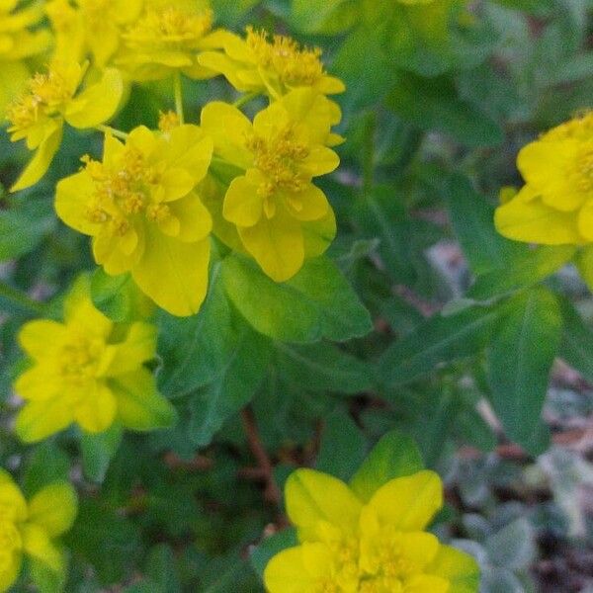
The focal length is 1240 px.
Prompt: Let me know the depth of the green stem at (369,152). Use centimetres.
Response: About 23 centimeters.

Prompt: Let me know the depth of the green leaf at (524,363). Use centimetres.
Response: About 20 centimeters.

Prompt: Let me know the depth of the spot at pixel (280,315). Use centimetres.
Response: About 19 centimeters.

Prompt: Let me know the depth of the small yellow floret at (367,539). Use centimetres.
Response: About 18 centimeters.

